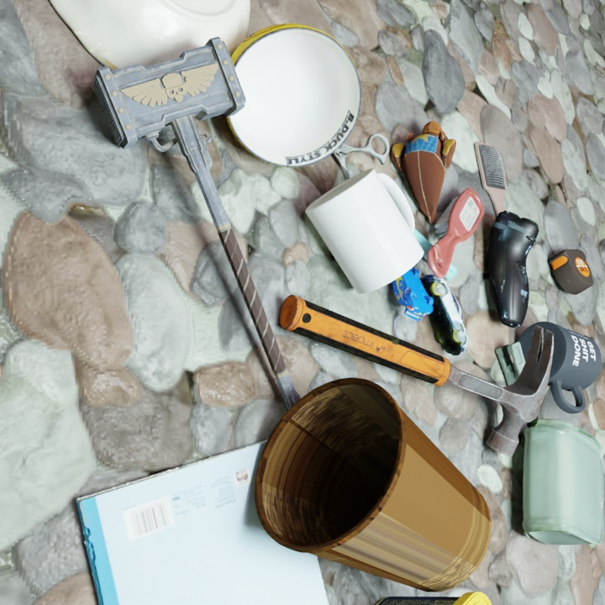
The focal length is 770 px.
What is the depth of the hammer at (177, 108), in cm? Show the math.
Edge pixels: (179, 56), (290, 407)
Physical span parallel to the image plane ≈ 28.9 cm
Apparent span = √((290 − 179)² + (407 − 56)²) = 368 px
Distance from the camera = focal length × physical span ÷ apparent span = 770 × 28.9 ÷ 368 = 60.5 cm
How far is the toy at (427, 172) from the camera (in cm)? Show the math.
Edge pixels: (392, 144), (435, 221)
Physical span parallel to the image plane ≈ 9.7 cm
Apparent span = √((435 − 392)² + (221 − 144)²) = 88 px
Distance from the camera = focal length × physical span ÷ apparent span = 770 × 9.7 ÷ 88 = 84.9 cm
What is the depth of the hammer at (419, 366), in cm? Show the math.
Edge pixels: (287, 297), (521, 431)
Physical span parallel to the image plane ≈ 25.8 cm
Apparent span = √((521 − 287)² + (431 − 297)²) = 270 px
Distance from the camera = focal length × physical span ÷ apparent span = 770 × 25.8 ÷ 270 = 73.6 cm
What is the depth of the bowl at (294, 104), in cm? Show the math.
Edge pixels: (293, 24), (293, 166)
Physical span parallel to the image plane ≈ 12.4 cm
Apparent span = 166 − 24 = 142 px
Distance from the camera = focal length × physical span ÷ apparent span = 770 × 12.4 ÷ 142 = 67.2 cm
